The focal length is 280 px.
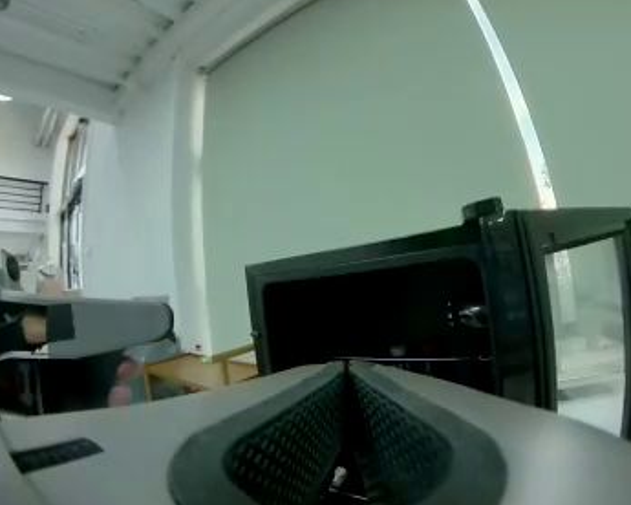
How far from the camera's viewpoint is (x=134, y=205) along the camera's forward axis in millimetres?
1876

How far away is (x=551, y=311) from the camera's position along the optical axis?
0.17 meters

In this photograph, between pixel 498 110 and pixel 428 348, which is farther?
pixel 498 110

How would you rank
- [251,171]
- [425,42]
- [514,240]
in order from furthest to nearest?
1. [251,171]
2. [425,42]
3. [514,240]

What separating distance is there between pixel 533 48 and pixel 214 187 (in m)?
1.78

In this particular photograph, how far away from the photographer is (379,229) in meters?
1.07

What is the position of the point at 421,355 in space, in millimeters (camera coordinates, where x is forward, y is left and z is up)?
(555, -223, -227)

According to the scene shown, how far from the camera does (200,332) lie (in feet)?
5.18

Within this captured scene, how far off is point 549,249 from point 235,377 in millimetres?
1066

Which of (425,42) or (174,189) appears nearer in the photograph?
(425,42)

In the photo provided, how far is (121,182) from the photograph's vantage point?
206.5cm

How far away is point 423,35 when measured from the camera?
0.93 m

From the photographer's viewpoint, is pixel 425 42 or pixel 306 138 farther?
pixel 306 138

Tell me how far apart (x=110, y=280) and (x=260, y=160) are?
1.83 m

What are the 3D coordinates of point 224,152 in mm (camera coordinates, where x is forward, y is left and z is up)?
(1604, 572, 600)

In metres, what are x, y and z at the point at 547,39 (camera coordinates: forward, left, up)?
(0.650, -0.881, 0.811)

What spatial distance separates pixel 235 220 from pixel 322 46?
1063 millimetres

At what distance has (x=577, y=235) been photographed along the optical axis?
212 mm

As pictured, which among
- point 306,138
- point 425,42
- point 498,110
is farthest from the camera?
point 306,138

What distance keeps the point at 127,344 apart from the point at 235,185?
149.6cm

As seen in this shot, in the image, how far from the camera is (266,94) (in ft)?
4.68

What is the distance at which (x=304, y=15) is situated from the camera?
1.29m

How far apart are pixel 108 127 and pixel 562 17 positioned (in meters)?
3.71
